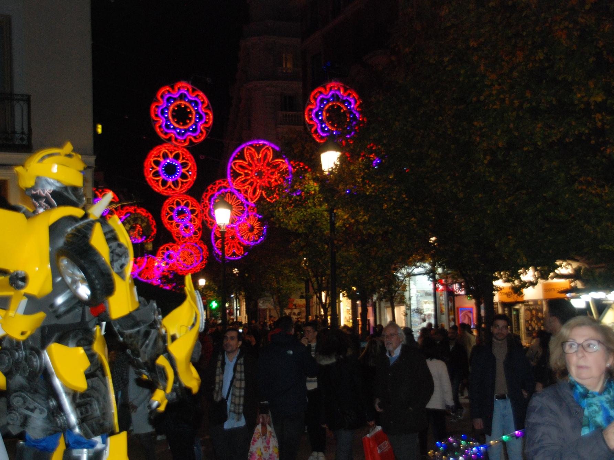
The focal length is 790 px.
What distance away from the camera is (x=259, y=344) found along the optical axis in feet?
70.8

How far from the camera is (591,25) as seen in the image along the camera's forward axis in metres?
11.9

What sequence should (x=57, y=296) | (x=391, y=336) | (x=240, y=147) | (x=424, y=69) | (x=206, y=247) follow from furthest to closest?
(x=206, y=247) > (x=240, y=147) > (x=424, y=69) > (x=391, y=336) > (x=57, y=296)

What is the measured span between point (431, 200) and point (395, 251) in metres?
1.75

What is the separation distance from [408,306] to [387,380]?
1025 inches

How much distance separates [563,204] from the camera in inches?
518

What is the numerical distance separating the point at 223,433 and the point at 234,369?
718 millimetres

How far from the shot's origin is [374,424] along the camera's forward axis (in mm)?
8796

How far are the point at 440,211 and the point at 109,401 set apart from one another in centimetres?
1426

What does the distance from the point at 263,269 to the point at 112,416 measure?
32.5 m

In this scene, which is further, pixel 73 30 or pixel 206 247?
pixel 206 247

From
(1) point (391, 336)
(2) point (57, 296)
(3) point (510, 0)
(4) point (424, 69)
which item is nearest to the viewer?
(2) point (57, 296)

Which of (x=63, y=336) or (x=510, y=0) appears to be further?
(x=510, y=0)

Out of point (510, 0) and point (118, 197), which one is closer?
point (510, 0)

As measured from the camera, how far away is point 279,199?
22.8 meters

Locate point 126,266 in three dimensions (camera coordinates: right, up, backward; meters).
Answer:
(-1.03, -0.21, -4.46)

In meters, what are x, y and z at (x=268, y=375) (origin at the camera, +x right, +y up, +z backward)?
(-0.44, -1.67, -8.98)

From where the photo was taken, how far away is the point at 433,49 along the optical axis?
638 inches

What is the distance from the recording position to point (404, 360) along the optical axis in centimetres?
835

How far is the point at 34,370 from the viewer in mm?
4229

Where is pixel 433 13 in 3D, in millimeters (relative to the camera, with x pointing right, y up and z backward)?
(2770, 4742, -17229)

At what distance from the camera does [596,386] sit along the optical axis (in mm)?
3778

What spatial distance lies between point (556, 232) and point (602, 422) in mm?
11373
